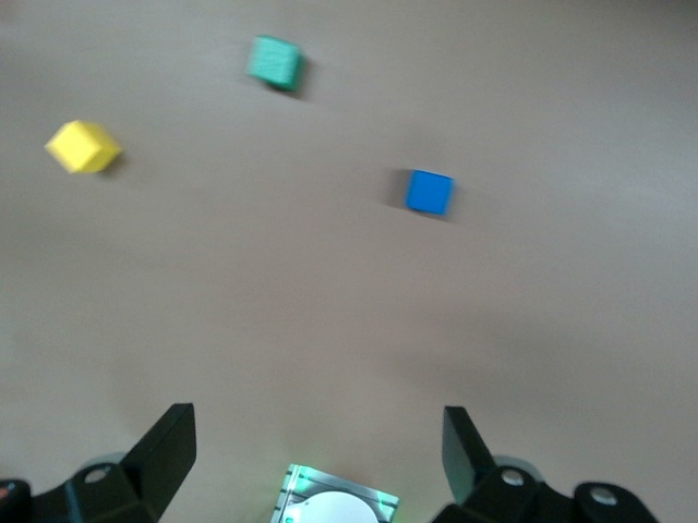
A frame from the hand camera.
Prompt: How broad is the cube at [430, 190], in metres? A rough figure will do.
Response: 0.05 metres

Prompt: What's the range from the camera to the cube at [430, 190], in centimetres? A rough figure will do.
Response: 54 centimetres

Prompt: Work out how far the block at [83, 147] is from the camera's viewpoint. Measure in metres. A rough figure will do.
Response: 0.56 metres

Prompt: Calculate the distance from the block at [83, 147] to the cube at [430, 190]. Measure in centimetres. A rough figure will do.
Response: 47 centimetres

